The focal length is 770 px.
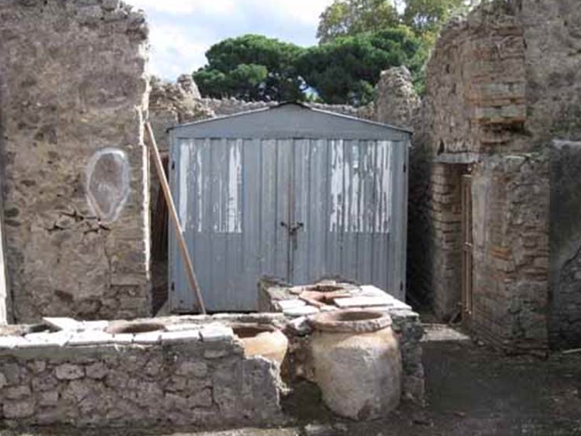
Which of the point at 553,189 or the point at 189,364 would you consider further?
the point at 553,189

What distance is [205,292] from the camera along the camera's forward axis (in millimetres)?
9712

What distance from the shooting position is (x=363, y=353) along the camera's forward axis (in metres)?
5.80

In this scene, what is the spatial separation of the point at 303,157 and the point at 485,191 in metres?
2.41

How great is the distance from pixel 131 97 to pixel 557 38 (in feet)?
15.4

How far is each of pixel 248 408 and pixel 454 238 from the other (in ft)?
15.7

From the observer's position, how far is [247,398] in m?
5.73

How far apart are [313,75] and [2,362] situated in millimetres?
25851

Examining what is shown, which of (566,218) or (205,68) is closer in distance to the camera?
(566,218)

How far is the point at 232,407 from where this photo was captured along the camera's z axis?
18.8 ft

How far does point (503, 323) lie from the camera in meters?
8.24

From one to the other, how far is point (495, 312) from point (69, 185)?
189 inches

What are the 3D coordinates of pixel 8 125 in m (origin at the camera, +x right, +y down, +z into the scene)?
(-3.02, -0.99, 8.18)

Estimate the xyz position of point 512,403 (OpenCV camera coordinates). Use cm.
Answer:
(188, 157, 665)

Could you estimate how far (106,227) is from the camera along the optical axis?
842 cm

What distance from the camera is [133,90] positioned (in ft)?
27.1

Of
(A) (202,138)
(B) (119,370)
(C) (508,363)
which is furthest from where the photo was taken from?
(A) (202,138)

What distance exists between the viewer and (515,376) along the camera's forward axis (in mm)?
7507

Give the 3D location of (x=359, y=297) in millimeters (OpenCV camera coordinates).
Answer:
(624, 718, 7008)

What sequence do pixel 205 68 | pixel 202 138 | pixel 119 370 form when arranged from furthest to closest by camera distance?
1. pixel 205 68
2. pixel 202 138
3. pixel 119 370

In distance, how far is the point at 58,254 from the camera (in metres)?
8.40

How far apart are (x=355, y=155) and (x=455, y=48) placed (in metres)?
1.79

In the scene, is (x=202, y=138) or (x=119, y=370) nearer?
(x=119, y=370)
